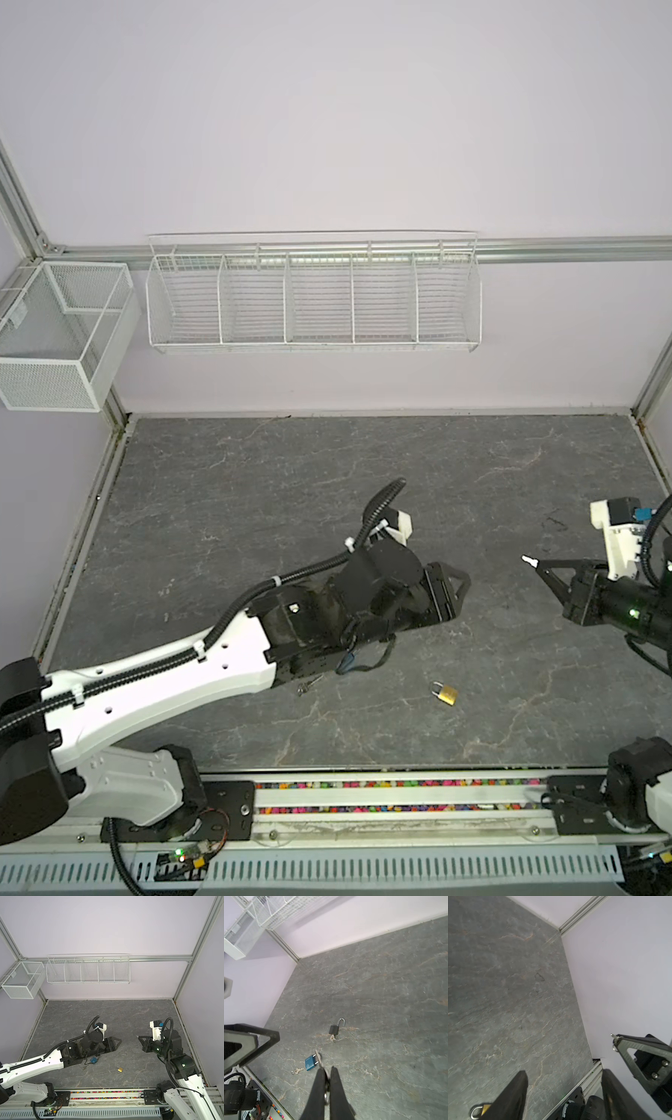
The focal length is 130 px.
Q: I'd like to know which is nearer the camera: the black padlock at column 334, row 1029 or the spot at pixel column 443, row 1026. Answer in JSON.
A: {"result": "spot at pixel column 443, row 1026"}
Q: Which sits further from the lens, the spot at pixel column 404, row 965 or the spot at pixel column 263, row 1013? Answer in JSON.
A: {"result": "spot at pixel column 263, row 1013"}
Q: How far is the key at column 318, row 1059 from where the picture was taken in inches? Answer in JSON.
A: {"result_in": 17}
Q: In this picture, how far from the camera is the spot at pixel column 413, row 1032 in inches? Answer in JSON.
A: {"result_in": 13}
